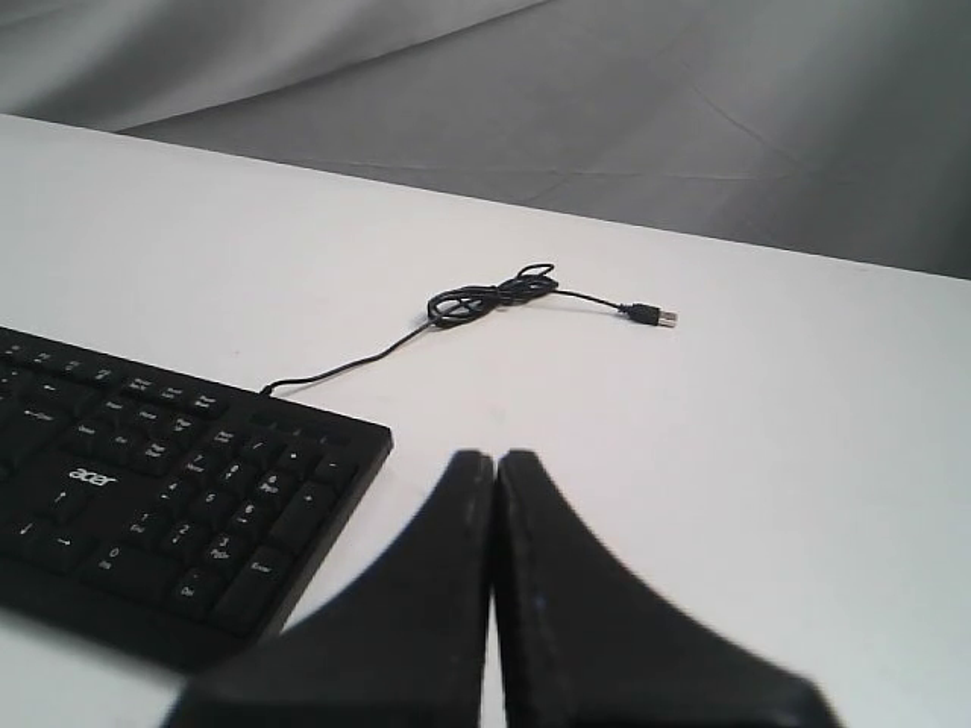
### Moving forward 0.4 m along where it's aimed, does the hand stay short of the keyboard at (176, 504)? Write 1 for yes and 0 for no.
0

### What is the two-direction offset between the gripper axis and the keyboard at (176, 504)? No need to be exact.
Go 13 cm left and 11 cm down.

